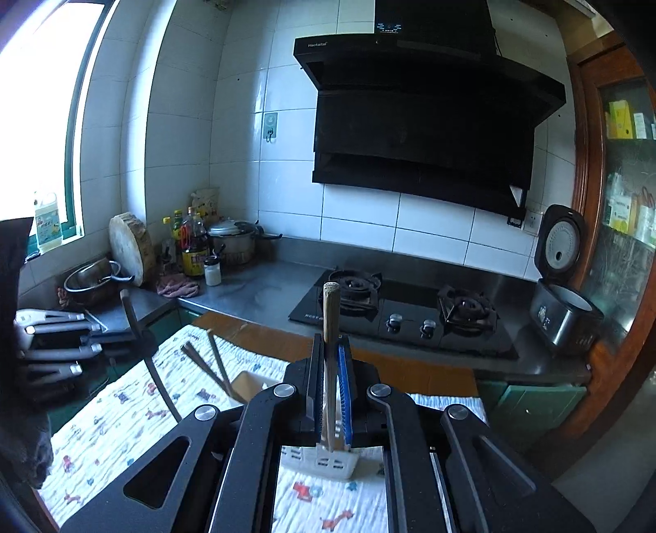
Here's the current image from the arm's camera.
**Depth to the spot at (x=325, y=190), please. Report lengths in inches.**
Around 41.3 inches.

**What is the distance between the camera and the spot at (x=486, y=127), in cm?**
Around 67.6 centimetres.

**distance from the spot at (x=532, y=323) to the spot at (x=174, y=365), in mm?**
Around 1146 millimetres.

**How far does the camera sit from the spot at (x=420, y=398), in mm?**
Around 464 millimetres.

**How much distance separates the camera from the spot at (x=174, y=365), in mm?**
Around 490 millimetres.

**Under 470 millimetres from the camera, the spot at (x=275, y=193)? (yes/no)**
No.

